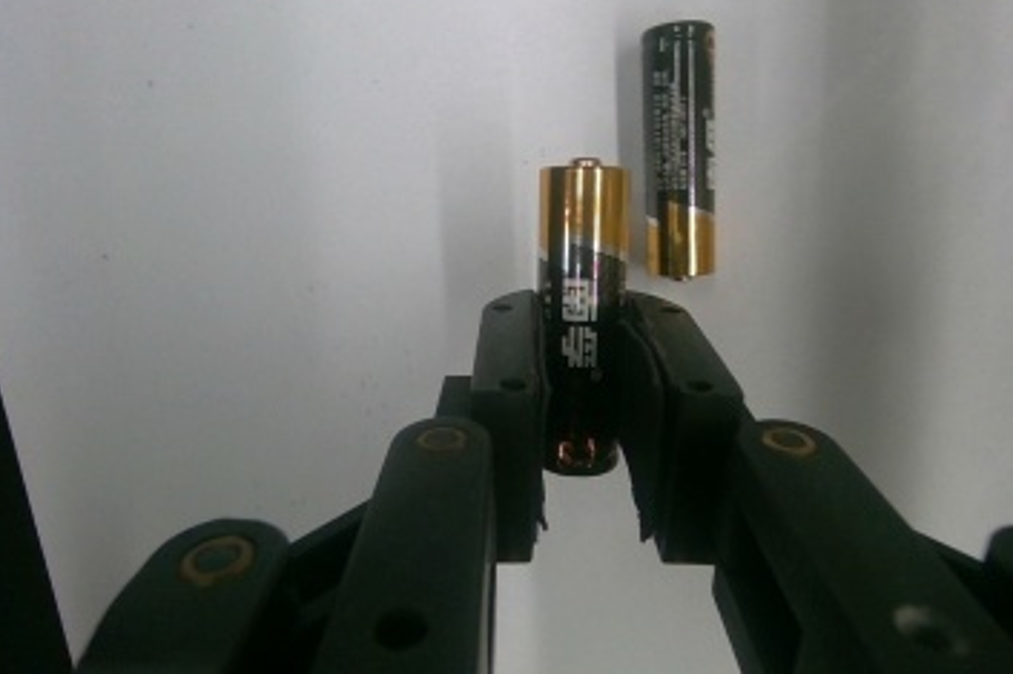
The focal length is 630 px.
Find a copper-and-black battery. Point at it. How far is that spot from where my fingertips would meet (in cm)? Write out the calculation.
Where the fingertips would meet: at (578, 366), depth ≈ 11.2 cm
Copper-and-black battery: at (675, 44), depth ≈ 11.8 cm
Forward = object depth - fingertip depth = 11.8 - 11.2 = 0.6 cm
Right of the fingertips ≈ 1.9 cm
Down from the fingertips ≈ -6.1 cm
Total distance = √(forward² + right² + down²) = √(0.6² + 1.9² + (-6.1)²) = 6.4 cm
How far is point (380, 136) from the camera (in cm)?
13.1
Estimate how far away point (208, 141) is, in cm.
12.9
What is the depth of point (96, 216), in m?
0.131
